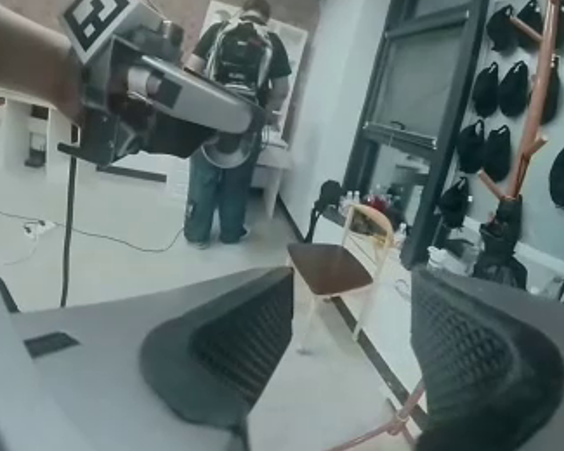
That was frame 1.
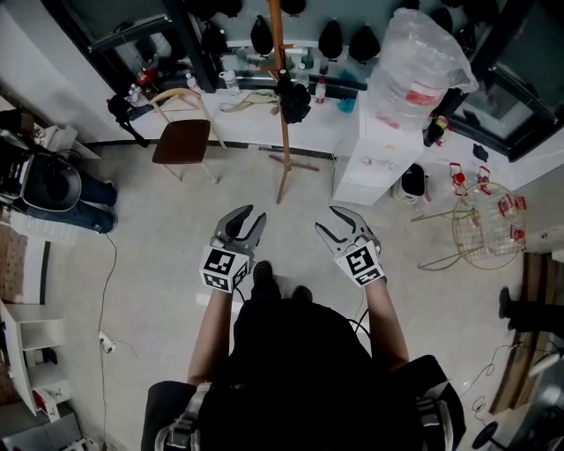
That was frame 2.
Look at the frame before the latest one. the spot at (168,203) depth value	7.9 ft
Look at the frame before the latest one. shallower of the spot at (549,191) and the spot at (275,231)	The spot at (549,191)
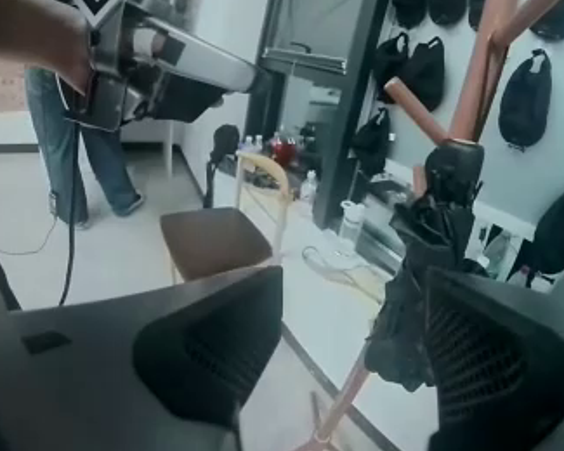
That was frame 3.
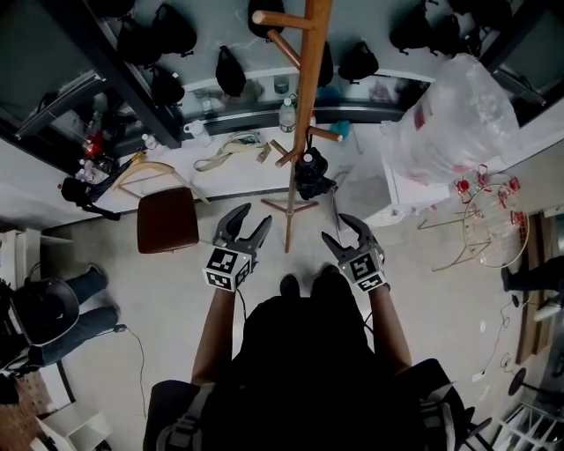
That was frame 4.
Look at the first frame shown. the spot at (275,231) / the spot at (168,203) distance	3.2 ft
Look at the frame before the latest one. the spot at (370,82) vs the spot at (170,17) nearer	The spot at (170,17)
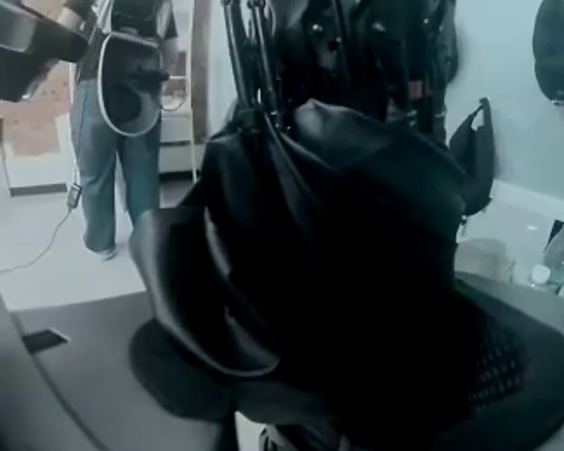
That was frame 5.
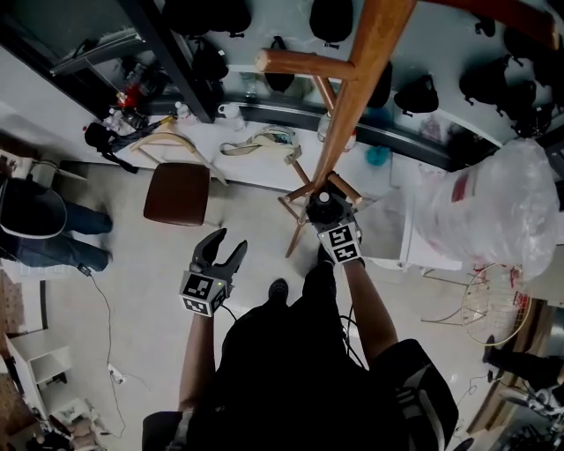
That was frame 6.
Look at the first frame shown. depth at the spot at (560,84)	1.8 ft
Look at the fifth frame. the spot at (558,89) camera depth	0.9 ft
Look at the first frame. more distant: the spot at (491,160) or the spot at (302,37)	The spot at (302,37)
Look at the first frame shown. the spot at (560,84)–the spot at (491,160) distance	1.5 ft
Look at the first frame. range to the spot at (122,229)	6.3 ft
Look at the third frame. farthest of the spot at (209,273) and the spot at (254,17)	The spot at (254,17)
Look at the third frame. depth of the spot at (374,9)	2.2 ft
